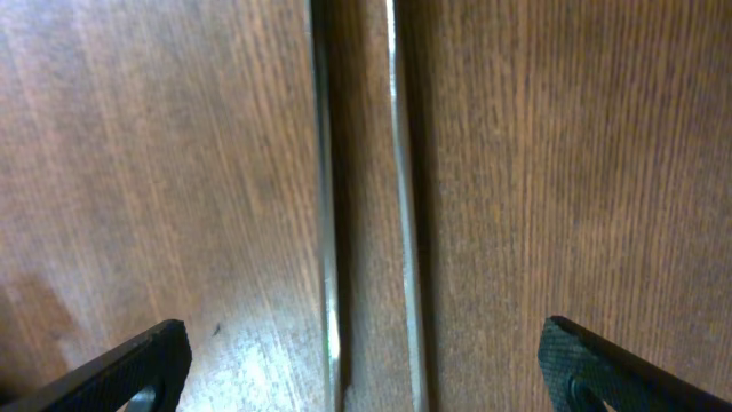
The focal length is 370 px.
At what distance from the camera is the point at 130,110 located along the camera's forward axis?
0.385 ft

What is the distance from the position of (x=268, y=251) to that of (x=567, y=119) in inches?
4.16

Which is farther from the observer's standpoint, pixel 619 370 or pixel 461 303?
pixel 461 303

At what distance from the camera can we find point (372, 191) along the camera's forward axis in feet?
0.398

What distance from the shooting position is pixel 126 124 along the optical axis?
0.119 m

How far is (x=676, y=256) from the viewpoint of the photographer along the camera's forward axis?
124 millimetres

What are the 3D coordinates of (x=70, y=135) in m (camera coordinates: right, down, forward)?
(-0.097, -0.023, 0.120)

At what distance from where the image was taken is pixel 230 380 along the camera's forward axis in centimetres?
14.6

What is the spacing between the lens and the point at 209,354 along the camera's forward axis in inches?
5.61

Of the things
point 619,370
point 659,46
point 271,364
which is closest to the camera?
point 619,370

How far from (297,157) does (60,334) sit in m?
0.120

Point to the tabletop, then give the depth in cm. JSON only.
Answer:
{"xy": [571, 172], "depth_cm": 11.7}

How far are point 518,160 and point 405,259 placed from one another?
49 mm

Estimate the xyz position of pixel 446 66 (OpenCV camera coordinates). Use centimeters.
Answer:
(2.3, -4.1, 11.0)

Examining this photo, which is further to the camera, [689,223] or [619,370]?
[689,223]

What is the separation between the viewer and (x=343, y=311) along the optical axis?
134 millimetres

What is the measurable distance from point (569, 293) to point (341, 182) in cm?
8.8

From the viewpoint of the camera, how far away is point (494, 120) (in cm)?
11.4
